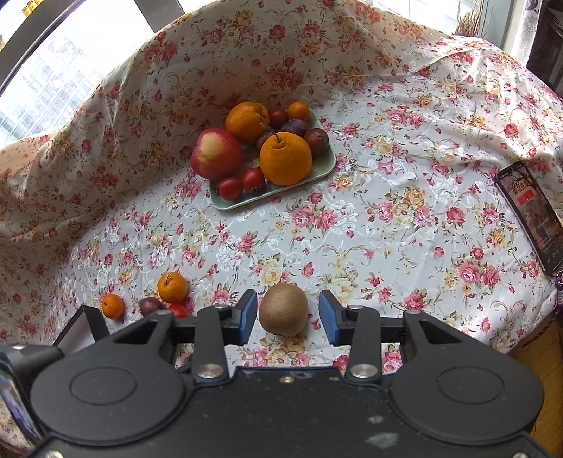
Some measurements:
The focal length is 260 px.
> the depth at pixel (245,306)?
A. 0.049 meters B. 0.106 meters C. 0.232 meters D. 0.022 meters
B
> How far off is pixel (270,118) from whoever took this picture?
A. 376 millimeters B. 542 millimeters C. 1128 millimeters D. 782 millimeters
A
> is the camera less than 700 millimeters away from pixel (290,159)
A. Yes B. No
A
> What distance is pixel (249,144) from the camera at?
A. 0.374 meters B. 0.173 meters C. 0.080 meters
A
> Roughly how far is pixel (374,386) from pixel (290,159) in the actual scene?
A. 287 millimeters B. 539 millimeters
A
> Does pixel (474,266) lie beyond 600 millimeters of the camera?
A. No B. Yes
A
